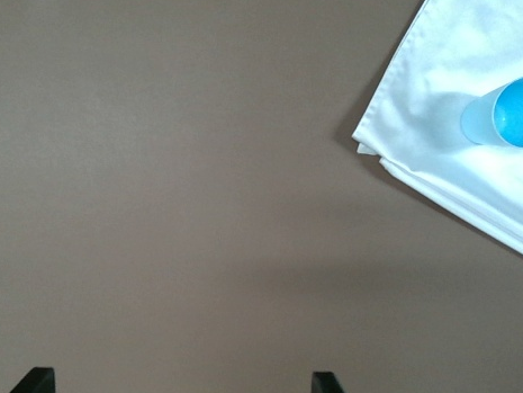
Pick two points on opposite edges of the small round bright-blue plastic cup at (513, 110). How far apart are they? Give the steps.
Real size ~ 7.2 cm
Endpoints: (513, 81), (513, 145)
Size in pixels = 145 - 81 = 64 px
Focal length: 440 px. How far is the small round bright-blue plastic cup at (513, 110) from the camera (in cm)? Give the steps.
Depth = focal length * real size / size in pixels = 440 * 7.2 / 64 = 49.5 cm
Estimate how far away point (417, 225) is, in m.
0.564
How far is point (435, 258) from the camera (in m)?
0.569
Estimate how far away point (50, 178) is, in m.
0.571
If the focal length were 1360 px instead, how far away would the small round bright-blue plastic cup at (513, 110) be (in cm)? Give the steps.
Depth = focal length * real size / size in pixels = 1360 * 7.2 / 64 = 153.0 cm
